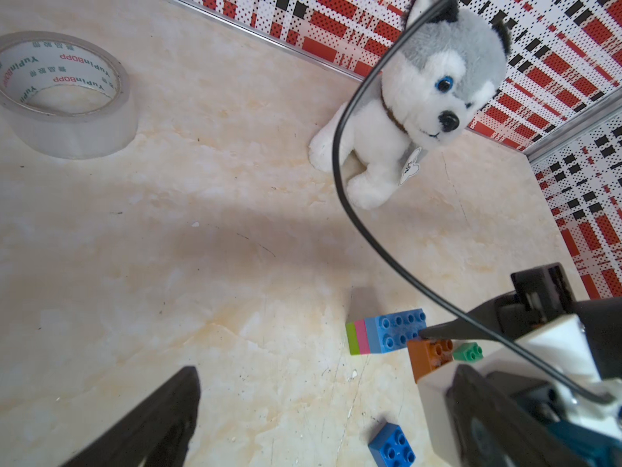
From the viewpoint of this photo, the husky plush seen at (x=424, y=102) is 245 millimeters away.
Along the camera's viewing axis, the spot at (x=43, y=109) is 261 millimeters out.
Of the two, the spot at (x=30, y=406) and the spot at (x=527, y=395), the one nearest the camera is the spot at (x=527, y=395).
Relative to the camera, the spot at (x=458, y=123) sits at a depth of 244 millimeters.
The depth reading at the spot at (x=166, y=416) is 82 millimeters.
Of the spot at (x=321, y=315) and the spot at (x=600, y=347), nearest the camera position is the spot at (x=600, y=347).
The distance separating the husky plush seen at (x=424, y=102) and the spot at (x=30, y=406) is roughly 379 millimeters.
